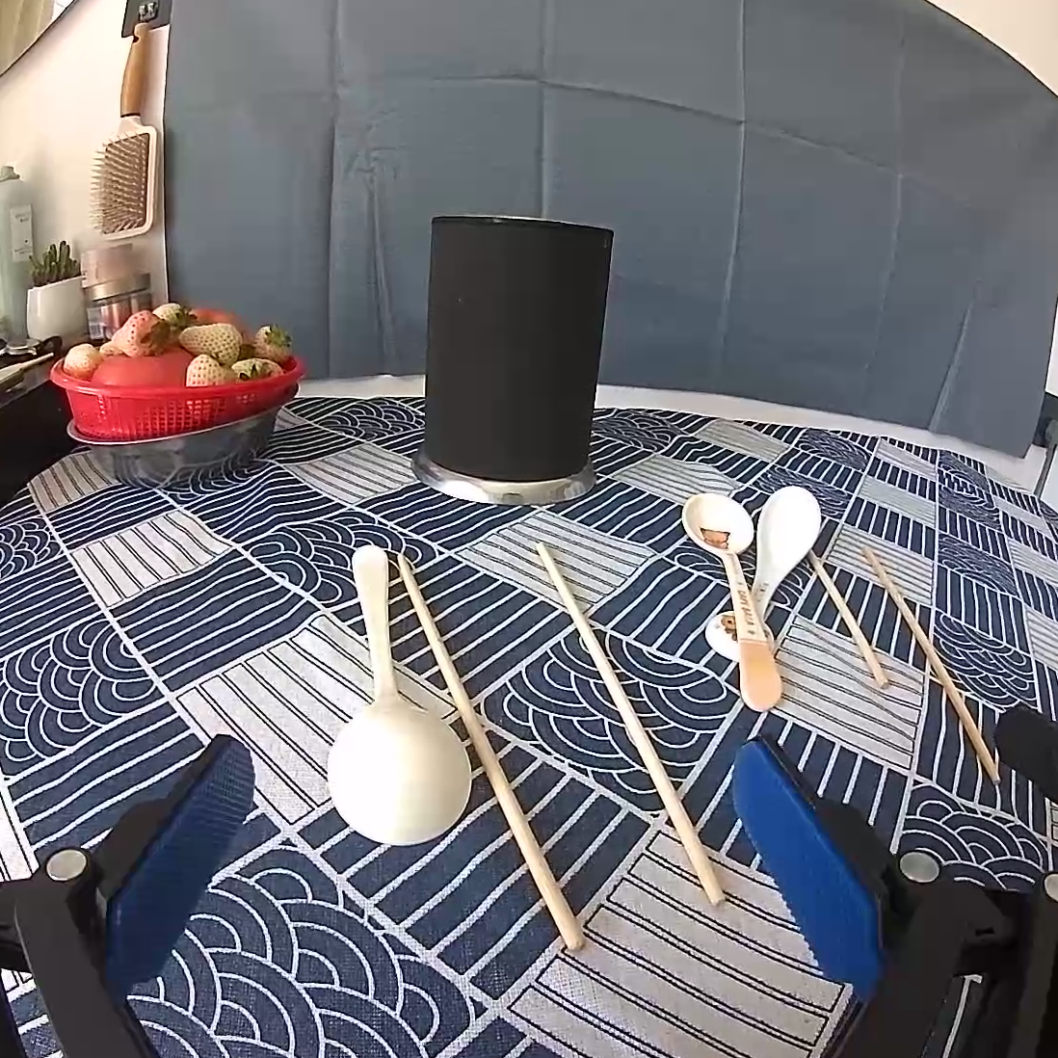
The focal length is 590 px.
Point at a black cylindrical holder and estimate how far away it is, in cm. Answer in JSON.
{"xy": [515, 288], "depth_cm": 28.1}
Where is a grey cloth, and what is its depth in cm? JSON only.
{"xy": [826, 179], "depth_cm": 45.0}
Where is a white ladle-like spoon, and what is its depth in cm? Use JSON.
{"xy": [397, 766], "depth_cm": 15.4}
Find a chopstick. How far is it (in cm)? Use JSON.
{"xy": [520, 828], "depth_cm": 15.3}
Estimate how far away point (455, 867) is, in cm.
14.4
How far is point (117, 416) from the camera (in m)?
0.28
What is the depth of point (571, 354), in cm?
31.0
